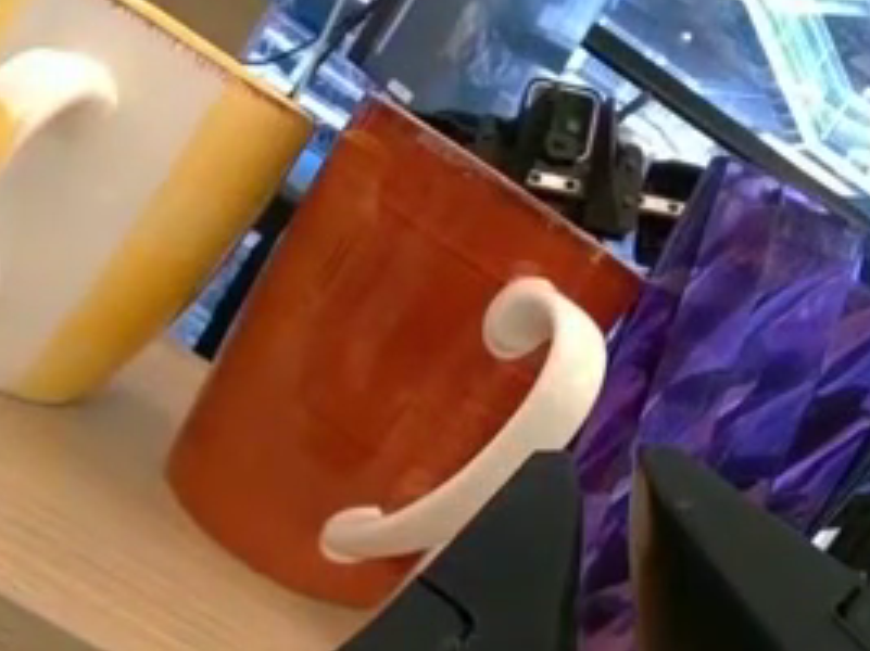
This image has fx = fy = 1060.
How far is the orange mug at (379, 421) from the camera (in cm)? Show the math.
True size ≈ 11.9 cm
Edges: (287, 583), (513, 187)
Apparent size = √((513 − 287)² + (583 − 187)²) = 456 px
Depth = focal length × true size ÷ apparent size = 1060 × 11.9 ÷ 456 = 27.7 cm
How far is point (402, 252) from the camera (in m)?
0.254
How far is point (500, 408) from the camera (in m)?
0.264
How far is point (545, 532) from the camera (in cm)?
8.1
